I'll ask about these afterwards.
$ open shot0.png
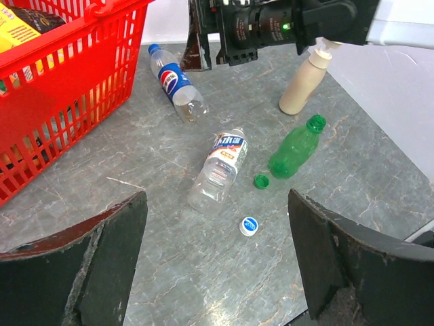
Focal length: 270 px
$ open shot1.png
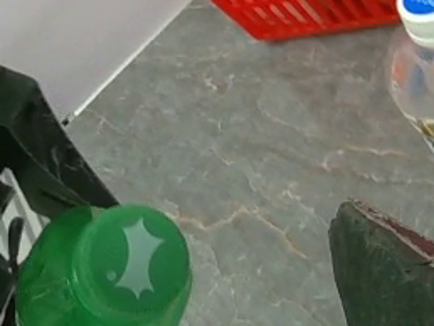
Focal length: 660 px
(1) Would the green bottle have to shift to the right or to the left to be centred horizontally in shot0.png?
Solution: Left.
